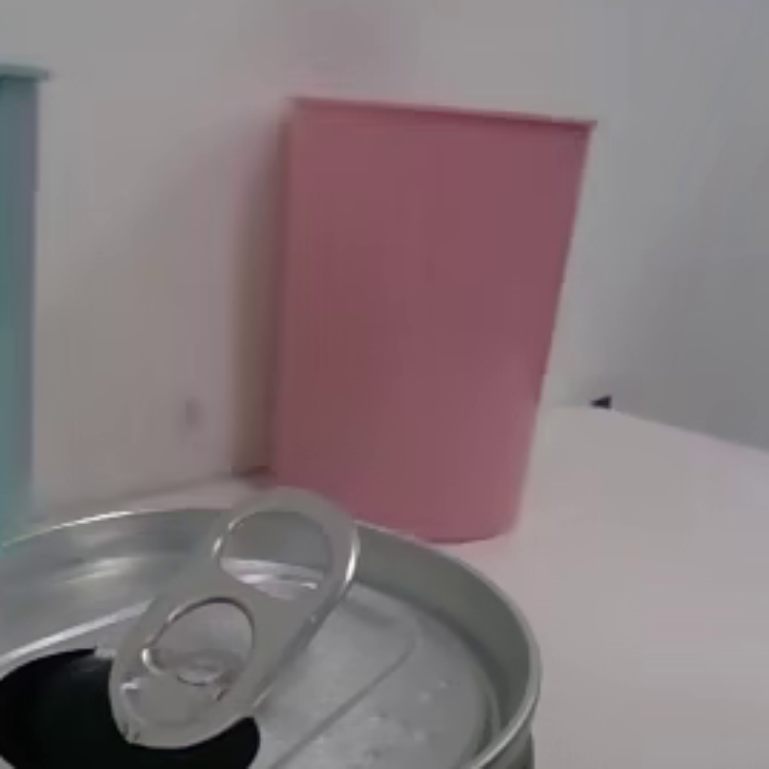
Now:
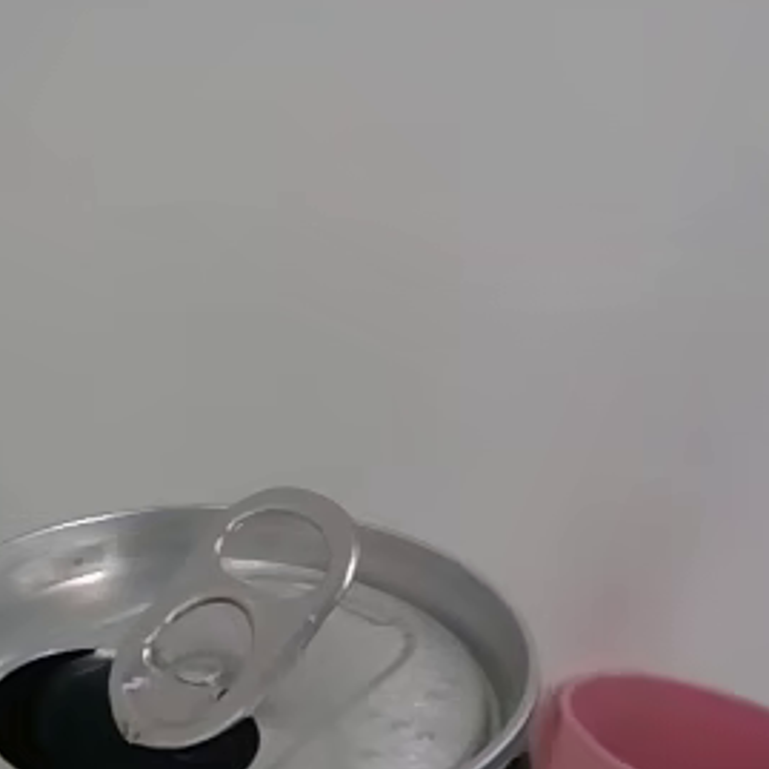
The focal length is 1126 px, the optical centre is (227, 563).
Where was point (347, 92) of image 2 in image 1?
out of view
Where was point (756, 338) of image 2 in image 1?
out of view
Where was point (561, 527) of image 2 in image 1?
out of view
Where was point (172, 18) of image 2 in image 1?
out of view
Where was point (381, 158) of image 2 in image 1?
out of view
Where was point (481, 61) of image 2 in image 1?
out of view
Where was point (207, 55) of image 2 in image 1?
out of view
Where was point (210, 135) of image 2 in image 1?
out of view
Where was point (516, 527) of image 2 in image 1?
out of view
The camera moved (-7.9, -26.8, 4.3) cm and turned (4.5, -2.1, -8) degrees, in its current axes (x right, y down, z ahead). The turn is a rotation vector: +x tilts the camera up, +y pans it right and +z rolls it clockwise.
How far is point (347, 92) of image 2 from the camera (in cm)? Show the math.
Same point in image 1: out of view, so can't triangulate
Depth ≈ 39.0 cm
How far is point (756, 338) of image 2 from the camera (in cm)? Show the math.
Same point in image 1: out of view, so can't triangulate
Depth ≈ 60.1 cm
